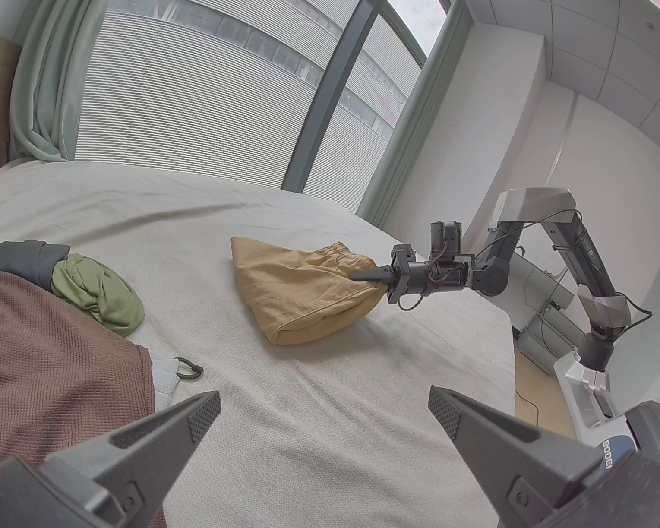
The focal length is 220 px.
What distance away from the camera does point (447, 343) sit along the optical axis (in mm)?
460

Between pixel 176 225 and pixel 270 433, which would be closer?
pixel 270 433

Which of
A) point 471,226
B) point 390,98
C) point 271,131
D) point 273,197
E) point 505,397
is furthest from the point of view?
point 471,226

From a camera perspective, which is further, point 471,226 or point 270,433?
point 471,226

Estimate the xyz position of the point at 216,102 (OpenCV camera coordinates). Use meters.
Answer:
(-0.573, -0.854, 0.936)

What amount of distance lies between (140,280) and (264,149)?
4.192 ft

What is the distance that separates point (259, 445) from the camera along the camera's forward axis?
15.7cm

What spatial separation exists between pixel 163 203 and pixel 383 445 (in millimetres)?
700

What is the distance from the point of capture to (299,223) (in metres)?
0.81

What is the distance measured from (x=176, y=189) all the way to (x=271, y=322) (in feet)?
2.18

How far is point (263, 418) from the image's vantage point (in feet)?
0.60

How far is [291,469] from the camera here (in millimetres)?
147

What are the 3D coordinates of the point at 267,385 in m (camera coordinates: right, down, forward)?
(-0.069, 0.134, 0.219)

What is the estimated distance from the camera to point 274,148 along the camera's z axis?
1.33 m

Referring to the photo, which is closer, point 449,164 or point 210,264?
point 210,264

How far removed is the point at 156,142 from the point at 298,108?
0.88m

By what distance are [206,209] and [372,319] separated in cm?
52.4

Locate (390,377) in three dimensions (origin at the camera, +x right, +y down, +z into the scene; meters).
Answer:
(0.094, 0.170, 0.306)

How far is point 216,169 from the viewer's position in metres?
1.14

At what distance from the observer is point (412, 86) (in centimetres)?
165.3

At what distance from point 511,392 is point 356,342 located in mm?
416

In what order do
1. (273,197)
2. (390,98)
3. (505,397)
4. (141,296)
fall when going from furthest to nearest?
(390,98), (273,197), (505,397), (141,296)

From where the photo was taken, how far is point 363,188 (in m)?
1.96
